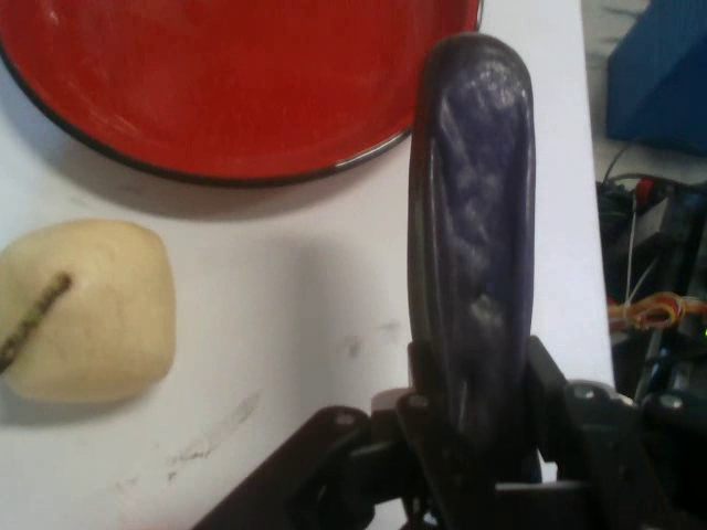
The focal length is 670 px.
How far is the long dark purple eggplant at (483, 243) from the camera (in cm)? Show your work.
Real span ≈ 3.2 cm
Edges: (408, 242), (532, 244)
Span in the image = √((532 - 408)² + (244 - 242)²) = 124 px
Distance = focal length × real span / span in the image = 670 × 3.2 / 124 = 17.3 cm
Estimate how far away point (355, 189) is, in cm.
33.9
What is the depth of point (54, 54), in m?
0.325
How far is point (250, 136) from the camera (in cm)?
33.5
